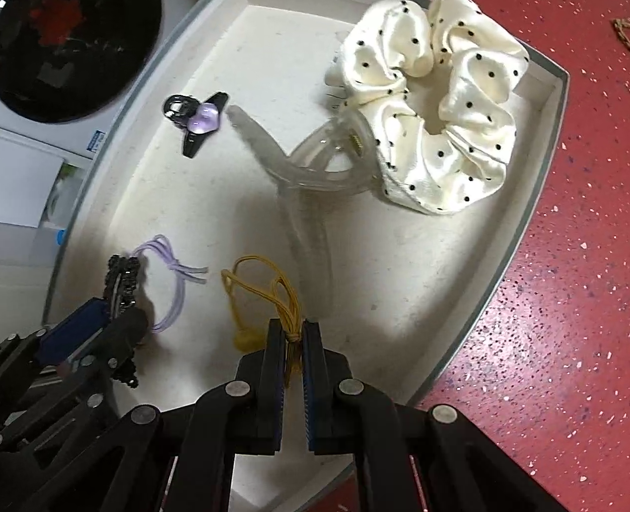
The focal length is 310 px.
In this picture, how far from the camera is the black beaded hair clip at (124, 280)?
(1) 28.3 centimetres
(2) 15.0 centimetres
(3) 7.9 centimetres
(2) 15.0 centimetres
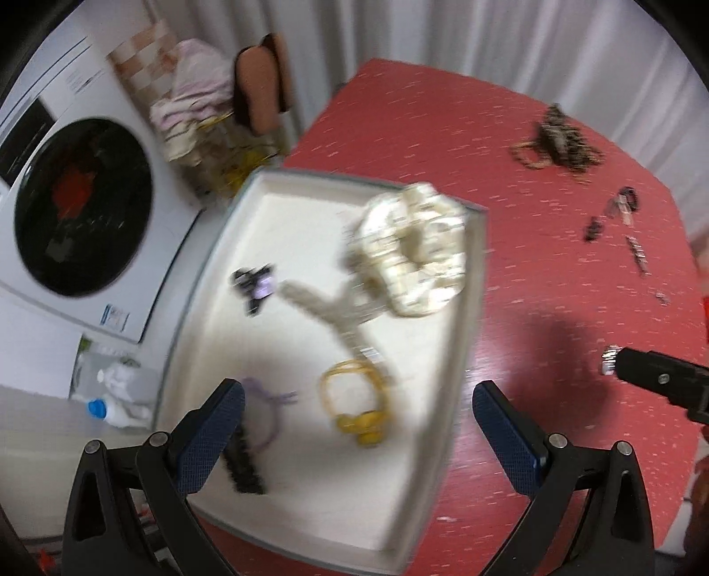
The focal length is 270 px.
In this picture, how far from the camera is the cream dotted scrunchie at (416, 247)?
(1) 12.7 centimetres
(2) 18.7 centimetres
(2) 18.7 centimetres
